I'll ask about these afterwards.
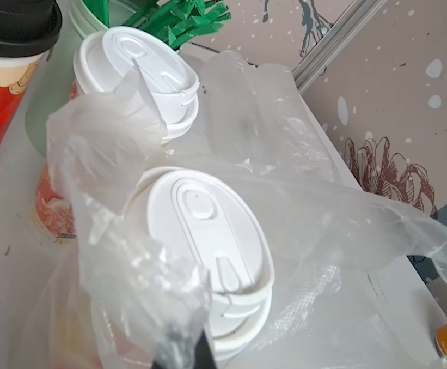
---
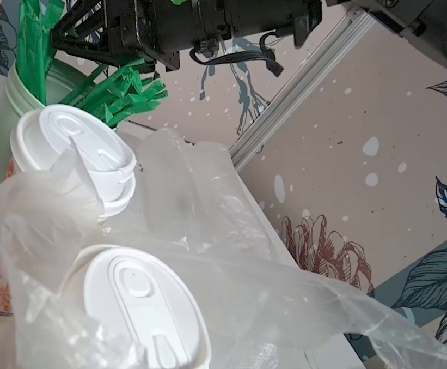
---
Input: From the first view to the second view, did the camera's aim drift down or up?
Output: up
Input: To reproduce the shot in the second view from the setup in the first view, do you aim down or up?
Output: up
